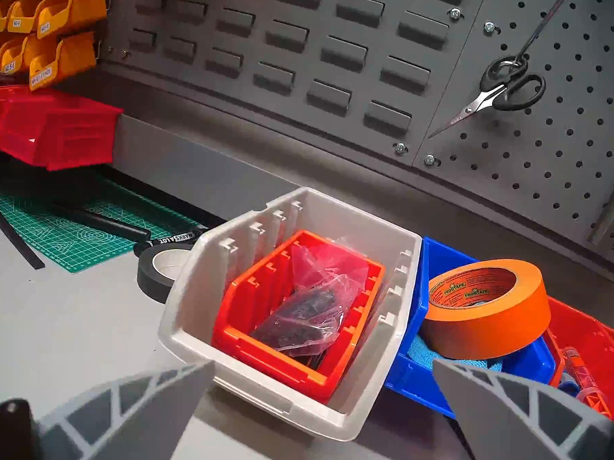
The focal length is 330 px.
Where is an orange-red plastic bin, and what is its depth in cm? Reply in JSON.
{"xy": [264, 285], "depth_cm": 28.5}
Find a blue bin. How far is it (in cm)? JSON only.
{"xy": [531, 362], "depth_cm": 22.5}
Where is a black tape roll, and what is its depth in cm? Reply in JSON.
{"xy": [158, 271], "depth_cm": 38.1}
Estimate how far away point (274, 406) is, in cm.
21.3
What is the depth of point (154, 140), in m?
0.421
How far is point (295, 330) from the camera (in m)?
0.270
